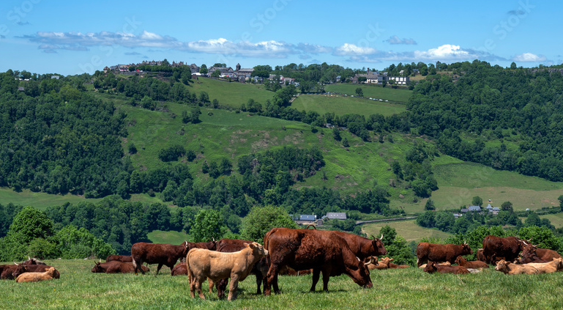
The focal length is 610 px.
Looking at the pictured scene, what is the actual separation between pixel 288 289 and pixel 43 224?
6111 cm

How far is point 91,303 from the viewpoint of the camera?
2148 cm

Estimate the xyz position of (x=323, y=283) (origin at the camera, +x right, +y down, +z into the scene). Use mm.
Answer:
(1648, 5051, 24347)

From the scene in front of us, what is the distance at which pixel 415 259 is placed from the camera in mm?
73218

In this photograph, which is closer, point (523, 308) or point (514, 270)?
point (523, 308)

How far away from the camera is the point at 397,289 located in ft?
75.8

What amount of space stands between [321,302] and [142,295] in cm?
702

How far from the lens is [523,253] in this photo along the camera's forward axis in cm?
3197

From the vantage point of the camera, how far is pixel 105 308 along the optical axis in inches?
795

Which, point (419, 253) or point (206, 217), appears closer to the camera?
point (419, 253)

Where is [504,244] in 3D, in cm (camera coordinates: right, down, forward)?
(1226, 491, 3369)

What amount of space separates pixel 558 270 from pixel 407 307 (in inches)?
493

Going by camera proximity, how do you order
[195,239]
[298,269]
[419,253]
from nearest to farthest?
[298,269]
[419,253]
[195,239]

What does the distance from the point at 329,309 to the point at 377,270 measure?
45.3ft

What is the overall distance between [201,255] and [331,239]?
16.6 feet

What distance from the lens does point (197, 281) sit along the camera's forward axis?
2145cm

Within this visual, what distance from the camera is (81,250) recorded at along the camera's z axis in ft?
261

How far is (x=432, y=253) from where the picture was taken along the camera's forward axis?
121 ft

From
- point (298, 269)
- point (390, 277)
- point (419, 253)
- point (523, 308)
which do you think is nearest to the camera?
point (523, 308)

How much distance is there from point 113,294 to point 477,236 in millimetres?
58092

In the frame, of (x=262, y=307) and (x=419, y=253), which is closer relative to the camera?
(x=262, y=307)

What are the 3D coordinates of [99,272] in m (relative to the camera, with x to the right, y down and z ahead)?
(-10.57, 6.82, 36.17)

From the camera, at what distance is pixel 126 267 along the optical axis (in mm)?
35606
